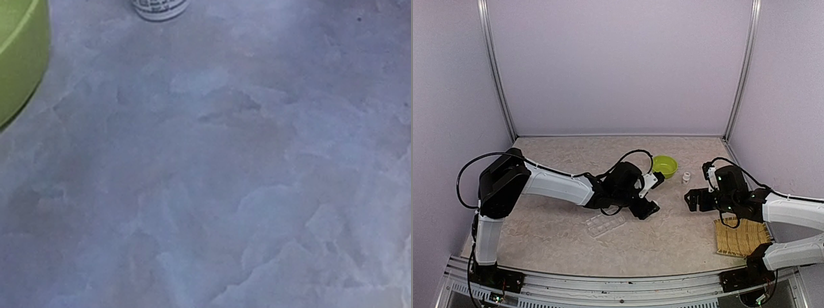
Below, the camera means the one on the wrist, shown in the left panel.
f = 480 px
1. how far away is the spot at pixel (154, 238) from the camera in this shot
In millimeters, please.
around 172 mm
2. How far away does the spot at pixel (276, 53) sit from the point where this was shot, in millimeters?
around 212 mm
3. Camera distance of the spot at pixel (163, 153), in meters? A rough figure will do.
around 0.19 m
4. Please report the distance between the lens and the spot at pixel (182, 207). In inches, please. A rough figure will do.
around 7 in
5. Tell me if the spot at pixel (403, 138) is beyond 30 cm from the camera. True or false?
false
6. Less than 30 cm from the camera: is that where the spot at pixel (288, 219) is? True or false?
true
